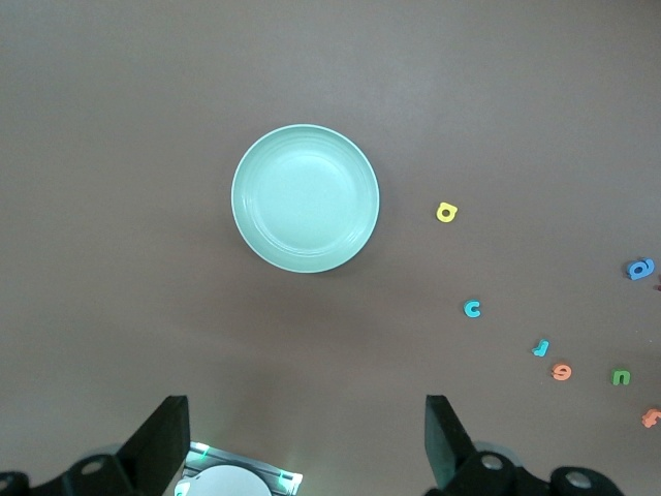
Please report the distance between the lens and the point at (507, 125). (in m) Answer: about 0.521 metres
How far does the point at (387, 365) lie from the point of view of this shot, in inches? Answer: about 24.0 inches
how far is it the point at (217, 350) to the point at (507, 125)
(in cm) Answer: about 52.5 centimetres
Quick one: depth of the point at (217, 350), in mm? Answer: about 617 millimetres
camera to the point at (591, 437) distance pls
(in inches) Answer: about 24.7 inches
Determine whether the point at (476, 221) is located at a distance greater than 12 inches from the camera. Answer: yep
